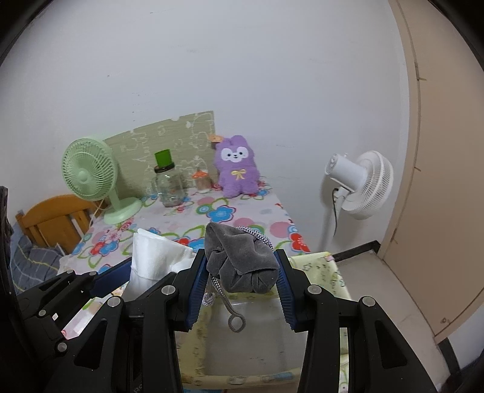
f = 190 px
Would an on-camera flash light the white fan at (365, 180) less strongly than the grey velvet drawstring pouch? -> Yes.
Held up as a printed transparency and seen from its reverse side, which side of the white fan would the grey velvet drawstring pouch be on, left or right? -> Right.
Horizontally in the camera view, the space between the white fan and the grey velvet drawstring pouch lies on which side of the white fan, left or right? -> Left.
